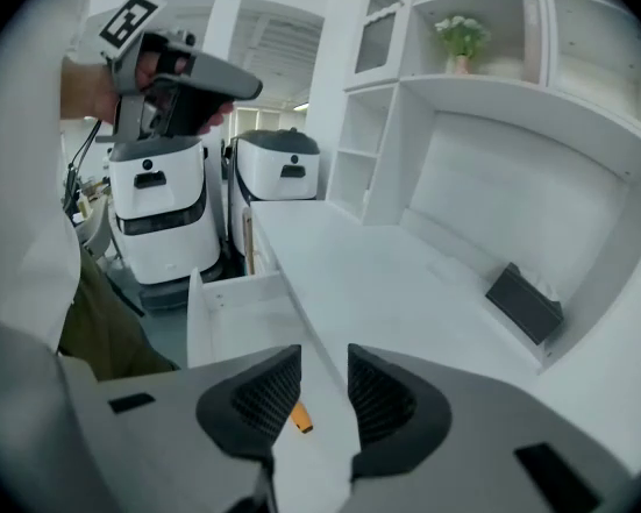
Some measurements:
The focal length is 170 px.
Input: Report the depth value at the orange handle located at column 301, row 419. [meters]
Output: 0.23 meters
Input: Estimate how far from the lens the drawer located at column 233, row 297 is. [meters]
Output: 0.39 meters
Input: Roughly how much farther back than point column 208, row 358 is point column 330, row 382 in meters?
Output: 0.04 meters
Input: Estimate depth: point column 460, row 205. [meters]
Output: 0.51 meters
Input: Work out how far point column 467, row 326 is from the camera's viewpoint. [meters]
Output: 0.30 meters
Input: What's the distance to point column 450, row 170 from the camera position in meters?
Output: 0.52 meters
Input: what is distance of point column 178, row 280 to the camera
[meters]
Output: 0.92 meters
